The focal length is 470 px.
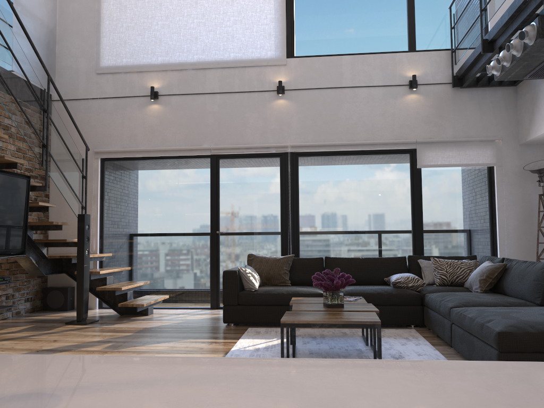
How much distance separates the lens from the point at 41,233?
6252mm

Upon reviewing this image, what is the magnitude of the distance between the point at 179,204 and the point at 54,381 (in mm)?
5872

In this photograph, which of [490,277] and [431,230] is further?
[431,230]

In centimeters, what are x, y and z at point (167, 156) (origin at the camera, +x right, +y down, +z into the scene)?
(-141, -74, 638)

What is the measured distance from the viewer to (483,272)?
455cm

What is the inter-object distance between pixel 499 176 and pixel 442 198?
73 cm

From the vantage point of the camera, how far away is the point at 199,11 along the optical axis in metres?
6.40

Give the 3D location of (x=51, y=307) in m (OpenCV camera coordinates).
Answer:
(-2.87, 1.26, 6.14)

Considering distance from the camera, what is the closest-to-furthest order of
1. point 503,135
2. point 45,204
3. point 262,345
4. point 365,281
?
point 262,345 → point 45,204 → point 365,281 → point 503,135

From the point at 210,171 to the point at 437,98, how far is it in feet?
10.1

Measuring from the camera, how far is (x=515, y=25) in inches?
170

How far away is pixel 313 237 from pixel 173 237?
1.86 metres

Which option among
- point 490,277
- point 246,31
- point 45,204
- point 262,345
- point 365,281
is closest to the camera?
point 262,345

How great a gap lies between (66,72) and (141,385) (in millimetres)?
6936

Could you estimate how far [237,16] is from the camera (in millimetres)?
6343

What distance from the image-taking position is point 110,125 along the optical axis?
6436 mm

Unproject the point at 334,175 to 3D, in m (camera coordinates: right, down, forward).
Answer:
(0.82, -0.47, 6.17)

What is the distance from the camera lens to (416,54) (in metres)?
6.08

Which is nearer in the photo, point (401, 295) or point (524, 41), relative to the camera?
point (524, 41)

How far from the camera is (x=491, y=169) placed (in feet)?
19.5

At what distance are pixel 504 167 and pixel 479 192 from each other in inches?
16.5

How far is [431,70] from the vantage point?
6.05 metres

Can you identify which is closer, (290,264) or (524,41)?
(524,41)
